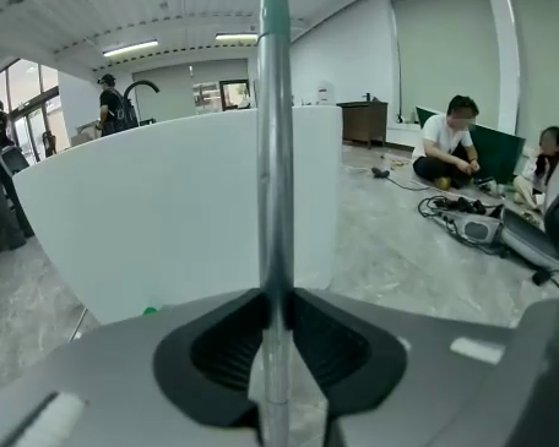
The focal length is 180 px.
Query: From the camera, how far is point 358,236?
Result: about 86.2 cm
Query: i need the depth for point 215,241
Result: about 36.9 cm
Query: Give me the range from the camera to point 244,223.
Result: about 37.6 cm
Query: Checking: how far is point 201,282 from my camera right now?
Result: about 40.1 cm
